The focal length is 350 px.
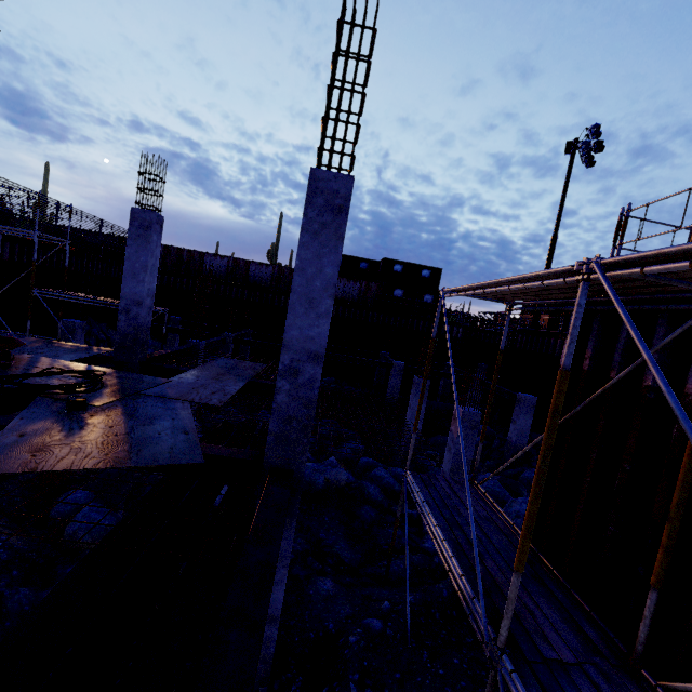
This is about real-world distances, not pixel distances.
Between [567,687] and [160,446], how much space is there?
534cm

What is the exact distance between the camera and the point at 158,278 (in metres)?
28.2

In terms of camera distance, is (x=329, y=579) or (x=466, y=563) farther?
(x=329, y=579)

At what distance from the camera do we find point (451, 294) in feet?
21.4

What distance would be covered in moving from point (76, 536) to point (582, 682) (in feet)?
32.4

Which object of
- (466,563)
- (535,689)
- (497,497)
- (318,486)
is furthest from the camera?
(497,497)

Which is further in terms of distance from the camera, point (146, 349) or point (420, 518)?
point (420, 518)

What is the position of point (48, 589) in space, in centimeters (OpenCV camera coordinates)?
(-626, 513, 727)

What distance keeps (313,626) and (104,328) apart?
25.3 metres

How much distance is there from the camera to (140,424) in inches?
218

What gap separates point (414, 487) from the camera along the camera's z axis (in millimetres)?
6766

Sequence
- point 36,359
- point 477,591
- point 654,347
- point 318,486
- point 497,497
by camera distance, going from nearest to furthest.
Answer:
point 654,347
point 477,591
point 36,359
point 318,486
point 497,497

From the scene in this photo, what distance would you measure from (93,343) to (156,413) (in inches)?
831

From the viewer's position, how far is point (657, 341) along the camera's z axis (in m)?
4.10

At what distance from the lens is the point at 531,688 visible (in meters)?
3.22

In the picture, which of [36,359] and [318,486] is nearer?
[36,359]

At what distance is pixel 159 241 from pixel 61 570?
832cm

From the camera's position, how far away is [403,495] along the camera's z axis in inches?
296

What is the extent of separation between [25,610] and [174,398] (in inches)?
196

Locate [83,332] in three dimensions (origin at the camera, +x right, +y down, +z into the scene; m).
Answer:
(-11.13, -0.57, 14.69)

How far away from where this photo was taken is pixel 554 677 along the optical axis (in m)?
3.37

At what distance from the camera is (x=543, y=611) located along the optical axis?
4.17m

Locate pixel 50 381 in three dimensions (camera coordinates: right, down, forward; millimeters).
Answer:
(-5682, 675, 6648)
